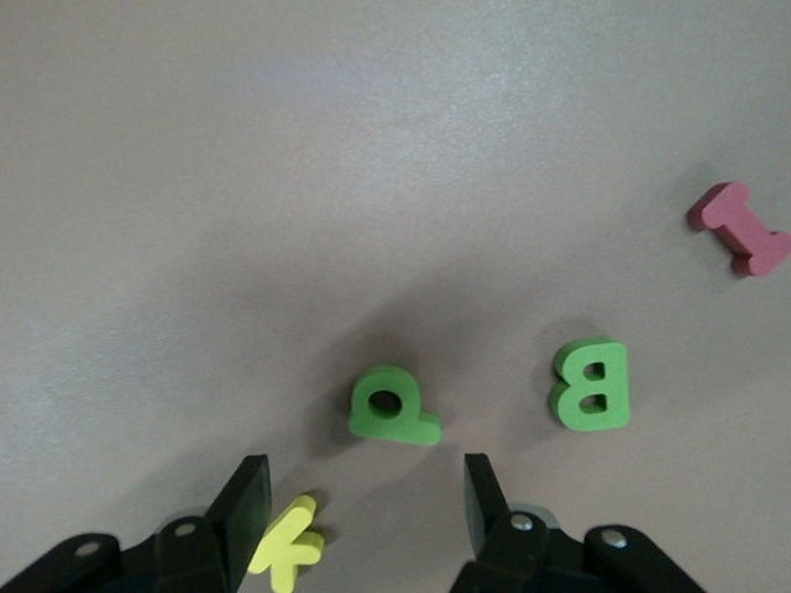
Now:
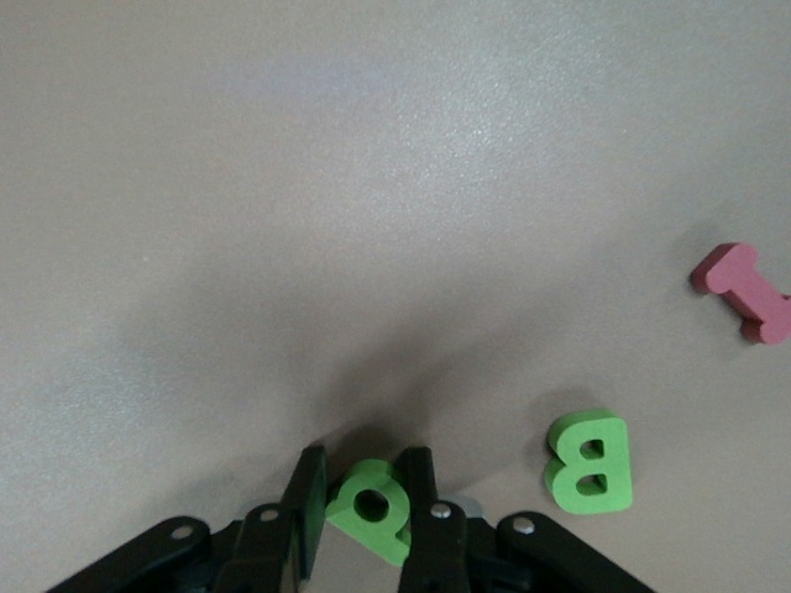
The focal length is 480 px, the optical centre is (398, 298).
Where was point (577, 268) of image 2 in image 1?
[584, 206]
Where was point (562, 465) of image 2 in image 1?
[567, 385]
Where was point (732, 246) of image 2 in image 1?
[726, 185]
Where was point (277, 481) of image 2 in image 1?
[306, 403]
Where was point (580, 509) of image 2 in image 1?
[582, 426]
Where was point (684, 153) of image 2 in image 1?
[685, 98]
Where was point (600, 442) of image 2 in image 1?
[601, 365]
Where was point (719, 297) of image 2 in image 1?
[713, 233]
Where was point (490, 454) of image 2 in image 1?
[501, 378]
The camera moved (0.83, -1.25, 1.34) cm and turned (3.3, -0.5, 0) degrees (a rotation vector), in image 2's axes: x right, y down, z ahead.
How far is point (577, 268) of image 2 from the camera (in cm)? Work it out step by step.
Match in image 1: (584, 206)
Lens distortion: small
Corrected for the turn = (584, 206) rotated by (-3.3, 0.5, 0) degrees = (587, 234)
Parallax in y = 234 - 268 = -34 px
Pixels from centre = 234 - 298 = -64 px
Depth = (focal length * move down - pixels from centre * move ahead) / parallax = (480 * (-1.25) - (-64) * 1.34) / (-34) = (-600 - (-85.76)) / (-34) = -514.24 / (-34) = 15.1 cm
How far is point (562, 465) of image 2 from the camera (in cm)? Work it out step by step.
Match in image 1: (567, 385)
Lens distortion: small
Corrected for the turn = (567, 385) rotated by (-3.3, 0.5, 0) degrees = (574, 414)
Parallax in y = 414 - 465 = -51 px
Pixels from centre = 414 - 298 = 116 px
Depth = (focal length * move down - pixels from centre * move ahead) / parallax = (480 * (-1.25) - 116 * 1.34) / (-51) = (-600 - 155.44) / (-51) = -755.44 / (-51) = 14.8 cm
